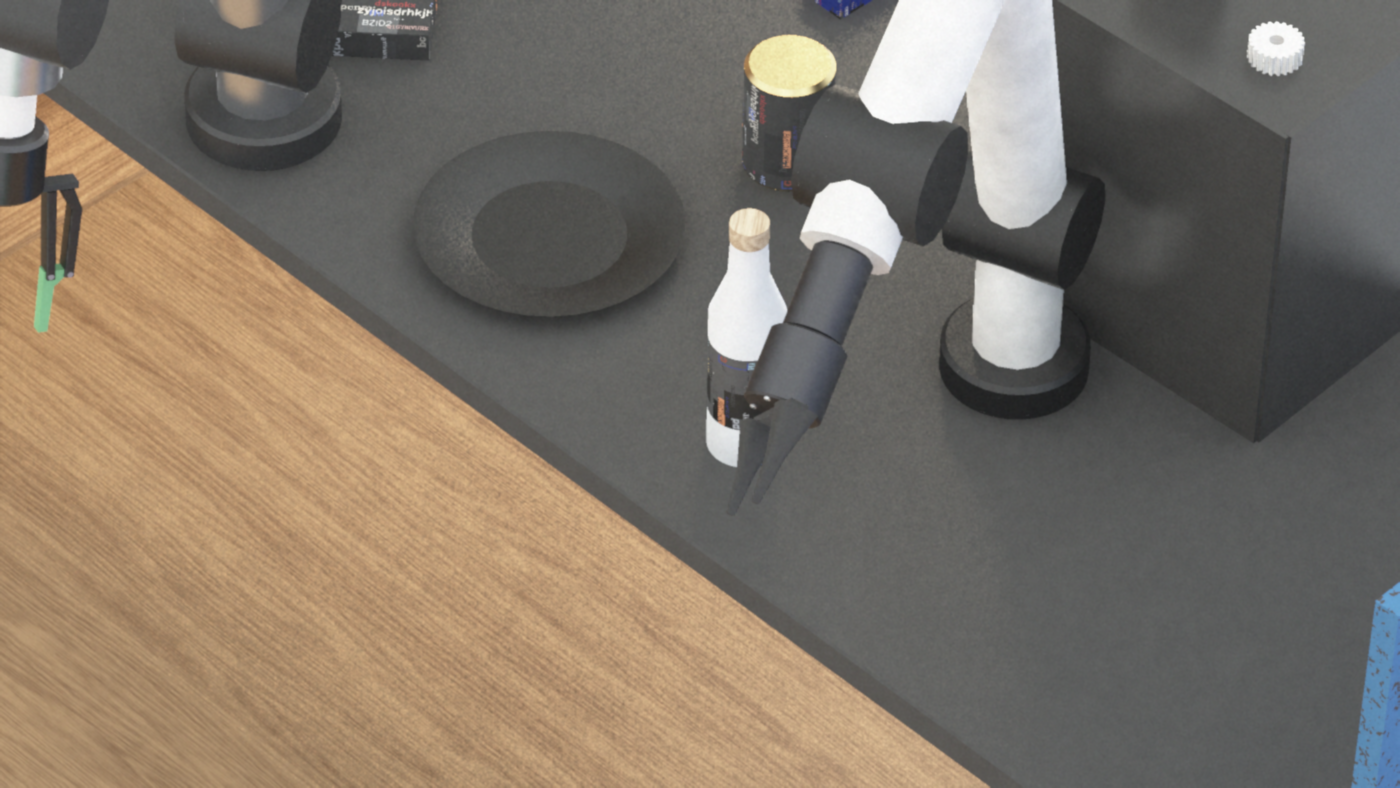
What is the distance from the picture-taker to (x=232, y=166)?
4866mm

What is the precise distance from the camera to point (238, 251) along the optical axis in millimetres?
5916

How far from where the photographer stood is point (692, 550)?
4579 millimetres

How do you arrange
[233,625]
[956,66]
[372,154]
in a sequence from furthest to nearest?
[233,625]
[372,154]
[956,66]

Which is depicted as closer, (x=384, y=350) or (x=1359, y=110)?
(x=1359, y=110)

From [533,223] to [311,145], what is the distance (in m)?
0.197

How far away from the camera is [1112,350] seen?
472.5cm

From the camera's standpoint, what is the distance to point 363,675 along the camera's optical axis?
5511 millimetres

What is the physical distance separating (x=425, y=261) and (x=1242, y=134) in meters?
0.698

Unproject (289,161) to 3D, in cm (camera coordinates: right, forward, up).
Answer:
(-33.3, 486.3, 18.9)

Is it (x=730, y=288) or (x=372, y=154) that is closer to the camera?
(x=730, y=288)

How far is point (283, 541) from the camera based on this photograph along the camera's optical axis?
5632 mm

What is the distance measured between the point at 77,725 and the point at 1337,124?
1520mm

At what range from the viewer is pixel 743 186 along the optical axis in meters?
4.861

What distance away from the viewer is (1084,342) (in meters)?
4.685

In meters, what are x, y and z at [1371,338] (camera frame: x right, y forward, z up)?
(0.528, 4.715, 0.044)

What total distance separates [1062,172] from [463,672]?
117.9 centimetres
